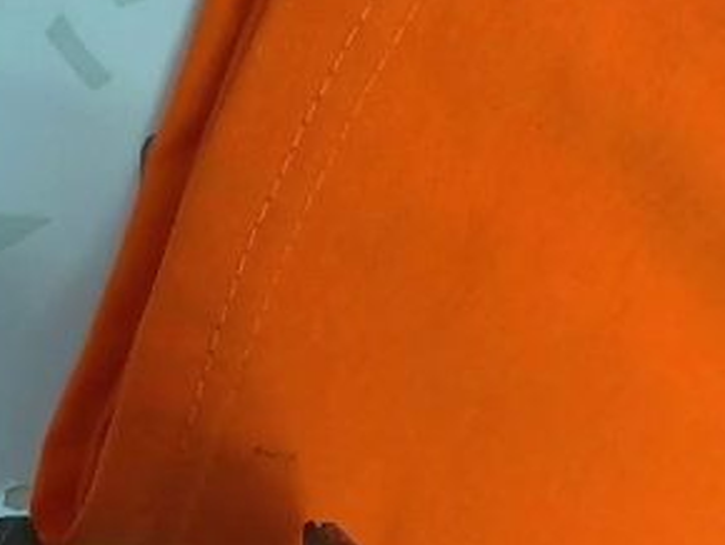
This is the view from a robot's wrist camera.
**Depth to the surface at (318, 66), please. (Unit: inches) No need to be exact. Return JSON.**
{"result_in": 5}

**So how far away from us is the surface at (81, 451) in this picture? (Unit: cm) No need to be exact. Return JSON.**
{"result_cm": 15}

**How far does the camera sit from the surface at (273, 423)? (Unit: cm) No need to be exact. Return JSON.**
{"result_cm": 15}

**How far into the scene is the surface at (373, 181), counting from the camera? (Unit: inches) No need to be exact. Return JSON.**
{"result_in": 6}

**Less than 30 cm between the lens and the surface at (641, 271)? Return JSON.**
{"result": true}

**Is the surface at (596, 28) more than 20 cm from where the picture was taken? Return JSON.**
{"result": false}

